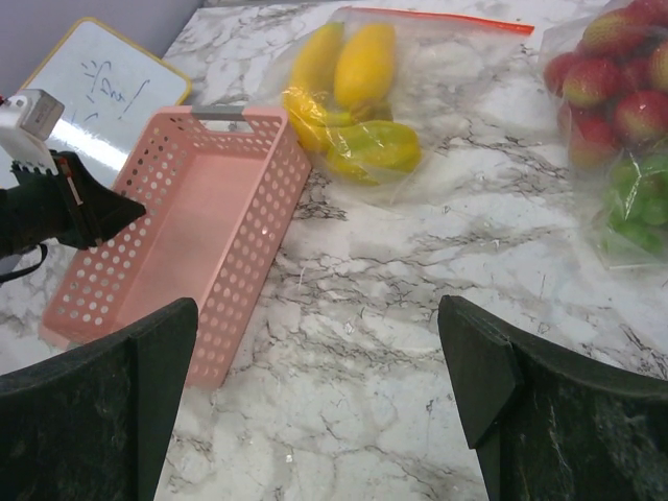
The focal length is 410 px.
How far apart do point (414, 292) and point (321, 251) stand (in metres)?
0.112

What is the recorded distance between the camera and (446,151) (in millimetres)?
417

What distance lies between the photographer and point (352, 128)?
41.2 cm

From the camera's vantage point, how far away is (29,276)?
2.131ft

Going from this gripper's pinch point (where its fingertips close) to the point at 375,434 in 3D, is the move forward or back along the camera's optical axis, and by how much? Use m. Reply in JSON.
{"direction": "forward", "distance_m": 0.183}

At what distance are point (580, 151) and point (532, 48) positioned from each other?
17.9 cm

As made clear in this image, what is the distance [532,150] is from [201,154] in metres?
0.420

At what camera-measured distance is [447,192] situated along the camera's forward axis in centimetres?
39.7

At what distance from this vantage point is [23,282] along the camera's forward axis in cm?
65.0

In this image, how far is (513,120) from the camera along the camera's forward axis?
400 mm

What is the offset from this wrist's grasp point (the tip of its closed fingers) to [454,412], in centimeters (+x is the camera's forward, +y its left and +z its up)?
(16.5, -9.8, -10.5)

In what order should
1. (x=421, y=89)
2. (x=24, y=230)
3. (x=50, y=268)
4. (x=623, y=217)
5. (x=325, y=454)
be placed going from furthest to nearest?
1. (x=50, y=268)
2. (x=421, y=89)
3. (x=24, y=230)
4. (x=325, y=454)
5. (x=623, y=217)

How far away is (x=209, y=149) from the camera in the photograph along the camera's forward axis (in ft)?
1.827

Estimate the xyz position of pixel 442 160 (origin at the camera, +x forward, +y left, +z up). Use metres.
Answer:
(0.415, -0.107, 0.093)

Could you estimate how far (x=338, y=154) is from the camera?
0.413 meters

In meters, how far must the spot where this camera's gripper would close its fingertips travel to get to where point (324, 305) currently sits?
0.255

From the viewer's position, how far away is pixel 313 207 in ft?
1.511

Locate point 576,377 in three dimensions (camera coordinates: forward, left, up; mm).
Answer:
(75, -44, -23)

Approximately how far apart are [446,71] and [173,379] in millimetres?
452

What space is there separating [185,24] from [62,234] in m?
0.591

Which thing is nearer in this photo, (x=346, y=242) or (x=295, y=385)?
(x=295, y=385)

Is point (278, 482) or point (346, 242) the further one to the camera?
point (346, 242)

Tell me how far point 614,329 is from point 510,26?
34.4cm

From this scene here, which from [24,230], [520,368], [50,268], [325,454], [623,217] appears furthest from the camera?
[50,268]

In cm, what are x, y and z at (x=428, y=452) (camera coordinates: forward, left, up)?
(31.1, -7.1, -15.2)

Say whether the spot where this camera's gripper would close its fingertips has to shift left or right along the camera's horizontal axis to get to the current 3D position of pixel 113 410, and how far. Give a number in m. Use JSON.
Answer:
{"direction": "left", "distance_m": 0.043}

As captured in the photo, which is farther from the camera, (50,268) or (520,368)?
(50,268)
